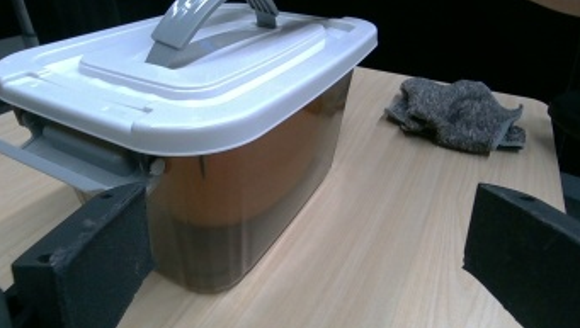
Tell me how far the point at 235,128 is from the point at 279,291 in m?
0.131

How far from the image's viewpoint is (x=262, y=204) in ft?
0.760

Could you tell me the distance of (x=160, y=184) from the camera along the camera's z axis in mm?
179

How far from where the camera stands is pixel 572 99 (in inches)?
16.04

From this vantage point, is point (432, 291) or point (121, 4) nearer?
point (432, 291)

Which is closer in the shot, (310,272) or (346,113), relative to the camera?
(310,272)

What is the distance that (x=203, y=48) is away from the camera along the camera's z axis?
23.7 cm

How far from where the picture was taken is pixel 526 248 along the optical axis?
2.98 inches

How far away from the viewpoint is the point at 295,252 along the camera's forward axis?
10.70 inches

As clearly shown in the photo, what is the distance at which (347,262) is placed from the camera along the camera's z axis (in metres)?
0.266

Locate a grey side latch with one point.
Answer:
(55,153)

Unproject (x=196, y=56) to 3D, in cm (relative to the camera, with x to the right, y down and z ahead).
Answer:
(-5.6, -6.4, 22.2)

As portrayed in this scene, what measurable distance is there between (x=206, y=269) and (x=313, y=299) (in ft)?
0.237

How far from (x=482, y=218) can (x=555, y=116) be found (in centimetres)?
40.9

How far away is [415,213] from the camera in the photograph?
31.4 centimetres

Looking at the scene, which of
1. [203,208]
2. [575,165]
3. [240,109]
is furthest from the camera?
[575,165]

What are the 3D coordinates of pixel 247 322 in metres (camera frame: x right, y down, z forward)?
(-0.026, 0.097, 0.222)

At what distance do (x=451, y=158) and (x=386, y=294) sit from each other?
200mm
